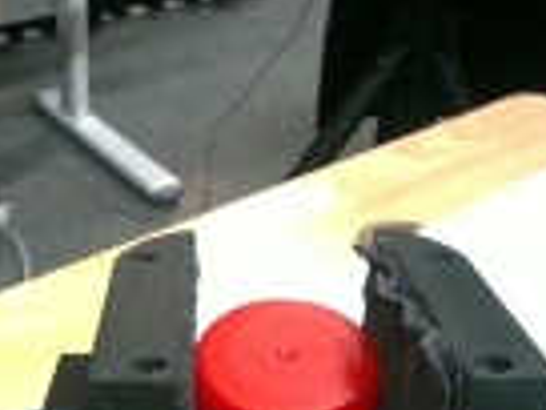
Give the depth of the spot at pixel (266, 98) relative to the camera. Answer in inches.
Looks like 82.6 in.
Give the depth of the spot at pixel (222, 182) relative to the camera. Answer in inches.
Looks like 68.7 in.
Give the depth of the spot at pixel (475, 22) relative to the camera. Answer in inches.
Looks like 58.8 in.
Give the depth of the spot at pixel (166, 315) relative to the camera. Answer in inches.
Looks like 3.4 in.
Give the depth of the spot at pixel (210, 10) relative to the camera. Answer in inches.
Looks like 101.5 in.
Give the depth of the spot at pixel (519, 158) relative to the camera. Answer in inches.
Looks like 22.6 in.
